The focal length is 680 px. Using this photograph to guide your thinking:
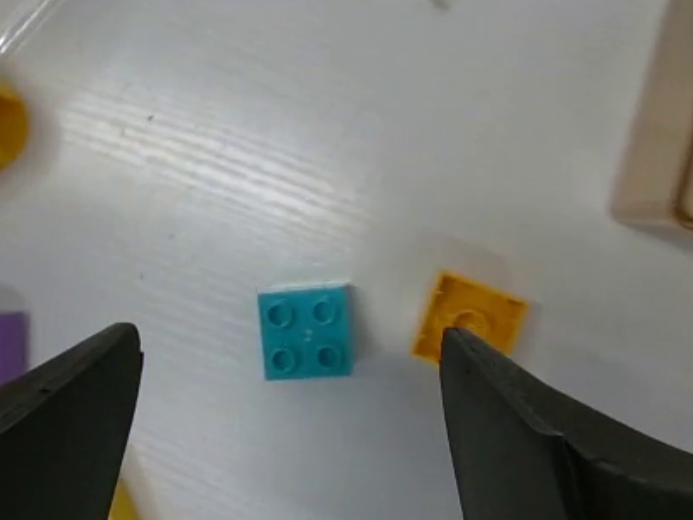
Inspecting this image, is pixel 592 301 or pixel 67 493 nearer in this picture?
pixel 67 493

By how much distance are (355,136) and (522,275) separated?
8.0 centimetres

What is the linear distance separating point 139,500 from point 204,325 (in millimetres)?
75

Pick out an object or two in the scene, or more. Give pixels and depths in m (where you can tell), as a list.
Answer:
- orange brick [469, 316]
- cyan square brick [306, 332]: 0.239 m
- tan tub [664, 139]: 0.247 m

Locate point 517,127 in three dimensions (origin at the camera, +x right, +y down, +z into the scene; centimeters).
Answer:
(6.3, -4.9, 25.0)

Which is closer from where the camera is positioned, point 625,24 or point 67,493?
point 67,493

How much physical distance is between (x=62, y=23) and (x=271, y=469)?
0.194 m

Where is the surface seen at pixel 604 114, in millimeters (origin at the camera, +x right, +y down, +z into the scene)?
(94, -53, 248)

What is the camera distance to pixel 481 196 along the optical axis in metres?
0.252

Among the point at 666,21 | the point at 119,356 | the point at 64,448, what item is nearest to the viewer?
the point at 64,448

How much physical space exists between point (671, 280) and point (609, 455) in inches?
7.54

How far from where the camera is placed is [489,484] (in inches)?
4.25

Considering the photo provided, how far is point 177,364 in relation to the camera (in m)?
0.261

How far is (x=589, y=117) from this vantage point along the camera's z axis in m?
0.249

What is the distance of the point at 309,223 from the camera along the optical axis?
10.08 inches

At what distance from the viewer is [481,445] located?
0.113 metres

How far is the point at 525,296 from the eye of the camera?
0.252 m

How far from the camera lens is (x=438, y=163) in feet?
0.828
